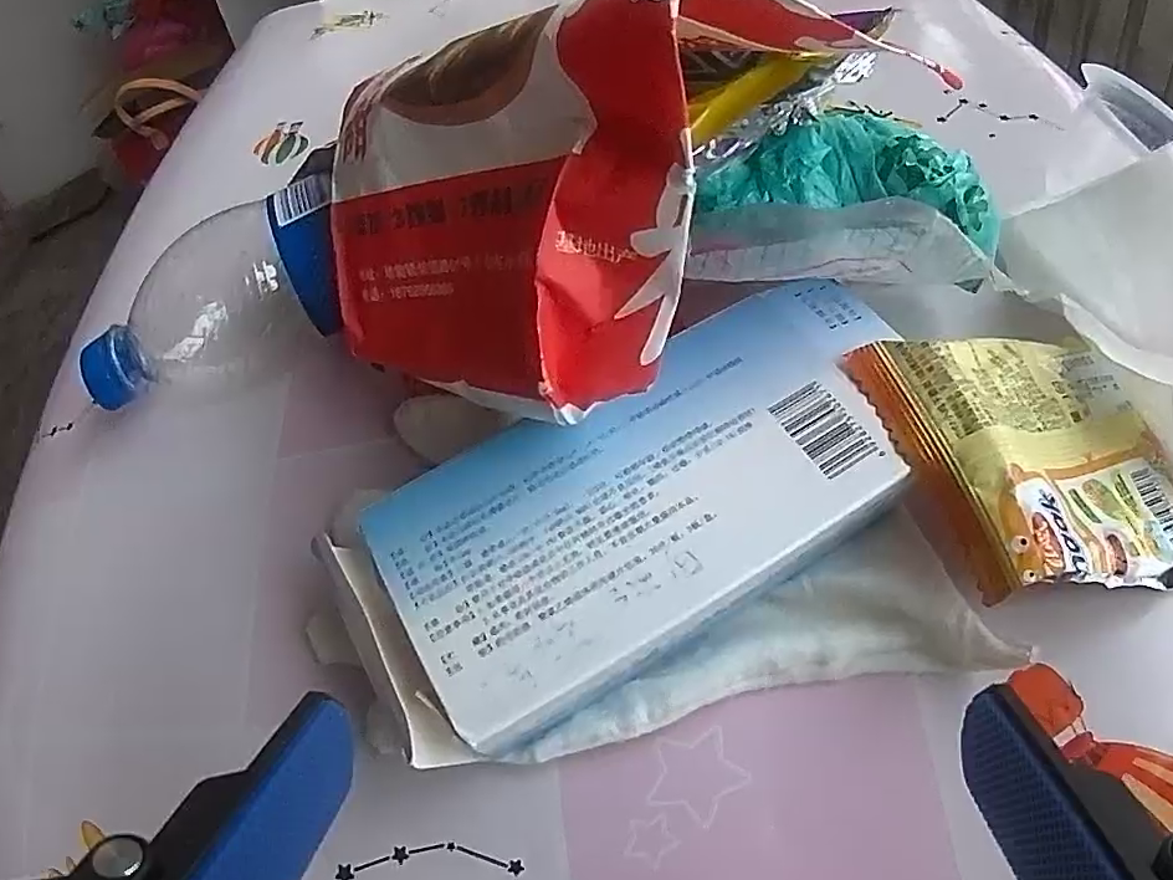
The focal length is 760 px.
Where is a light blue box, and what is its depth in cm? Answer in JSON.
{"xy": [630, 513], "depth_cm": 18.0}
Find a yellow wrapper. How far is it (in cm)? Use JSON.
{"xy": [1040, 467], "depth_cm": 17.7}
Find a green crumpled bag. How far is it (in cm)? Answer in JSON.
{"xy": [844, 178], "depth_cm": 21.4}
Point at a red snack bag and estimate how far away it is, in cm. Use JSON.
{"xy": [518, 220], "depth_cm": 15.1}
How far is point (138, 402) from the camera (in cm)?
27.7
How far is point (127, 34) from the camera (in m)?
0.94
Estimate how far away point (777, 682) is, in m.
0.19
